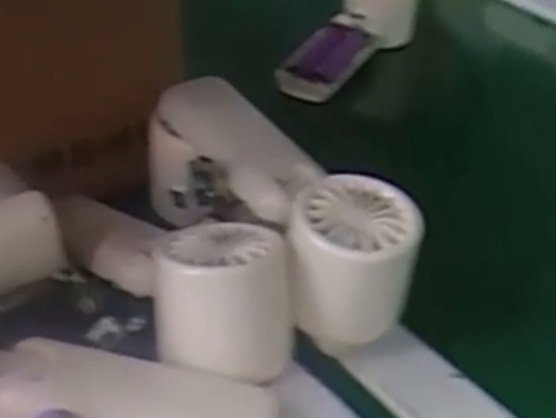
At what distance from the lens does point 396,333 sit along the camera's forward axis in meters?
0.423

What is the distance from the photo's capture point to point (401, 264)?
389 mm

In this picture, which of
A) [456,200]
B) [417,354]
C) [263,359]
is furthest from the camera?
[456,200]

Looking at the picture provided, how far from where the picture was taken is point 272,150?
1.474 ft

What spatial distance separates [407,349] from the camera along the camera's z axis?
42.0cm

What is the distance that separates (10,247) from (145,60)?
121 mm

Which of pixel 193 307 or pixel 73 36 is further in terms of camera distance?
pixel 73 36

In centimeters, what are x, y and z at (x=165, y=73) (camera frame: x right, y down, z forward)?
(-5.8, -7.0, 47.6)

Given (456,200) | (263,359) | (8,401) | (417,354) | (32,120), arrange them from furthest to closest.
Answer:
(456,200) > (32,120) > (417,354) > (263,359) > (8,401)

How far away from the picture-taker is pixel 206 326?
368 millimetres

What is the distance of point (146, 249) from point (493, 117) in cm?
79.1

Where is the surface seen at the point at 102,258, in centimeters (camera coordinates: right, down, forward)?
(-8.0, 2.2, 42.0)

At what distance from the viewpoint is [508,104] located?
110.5cm

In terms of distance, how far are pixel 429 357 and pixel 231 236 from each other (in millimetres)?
104

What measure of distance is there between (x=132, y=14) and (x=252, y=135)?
0.091m

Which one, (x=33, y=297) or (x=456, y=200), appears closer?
(x=33, y=297)

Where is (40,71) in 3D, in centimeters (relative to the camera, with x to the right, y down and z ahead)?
(-11.5, -6.6, 44.4)

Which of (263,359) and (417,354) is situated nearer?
(263,359)

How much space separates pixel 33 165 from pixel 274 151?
0.394 feet

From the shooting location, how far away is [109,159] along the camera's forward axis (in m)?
0.468

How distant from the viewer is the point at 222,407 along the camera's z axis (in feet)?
1.151

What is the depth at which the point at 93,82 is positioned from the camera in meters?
0.466

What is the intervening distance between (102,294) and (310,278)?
9.8cm
